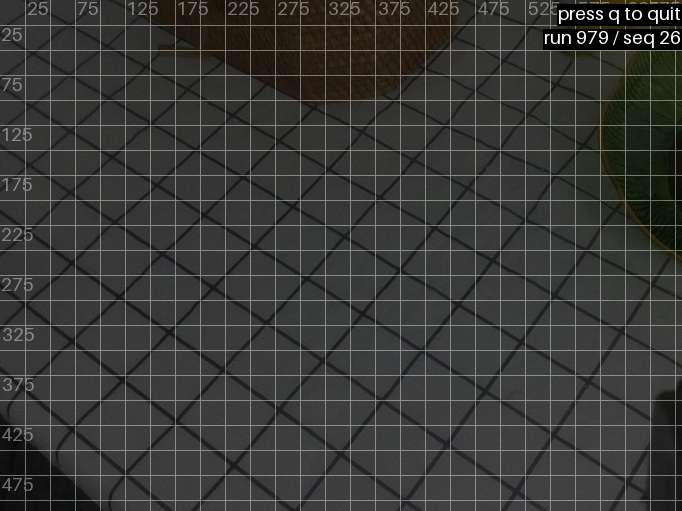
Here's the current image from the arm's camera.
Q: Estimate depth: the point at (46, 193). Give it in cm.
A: 62.9 cm
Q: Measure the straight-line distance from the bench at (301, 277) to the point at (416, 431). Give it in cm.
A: 13.5 cm
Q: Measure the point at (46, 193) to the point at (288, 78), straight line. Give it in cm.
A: 19.6 cm
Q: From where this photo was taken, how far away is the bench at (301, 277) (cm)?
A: 55.0 cm
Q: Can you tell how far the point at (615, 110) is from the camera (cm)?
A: 54.4 cm
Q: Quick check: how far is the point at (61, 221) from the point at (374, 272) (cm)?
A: 23.3 cm
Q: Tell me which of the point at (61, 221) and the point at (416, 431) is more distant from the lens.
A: the point at (61, 221)
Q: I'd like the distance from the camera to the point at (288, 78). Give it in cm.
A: 62.3 cm
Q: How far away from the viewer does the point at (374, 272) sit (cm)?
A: 54.2 cm
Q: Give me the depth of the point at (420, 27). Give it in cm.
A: 60.8 cm
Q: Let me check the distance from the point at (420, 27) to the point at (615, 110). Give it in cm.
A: 16.1 cm
